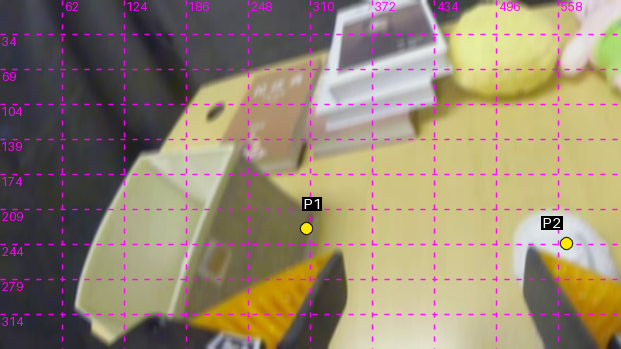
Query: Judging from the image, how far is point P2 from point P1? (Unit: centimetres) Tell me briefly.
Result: Around 31.1 cm.
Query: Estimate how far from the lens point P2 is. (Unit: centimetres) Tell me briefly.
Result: Depth: 23.5 cm.
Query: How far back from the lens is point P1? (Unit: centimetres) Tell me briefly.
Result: That's 46.6 cm.
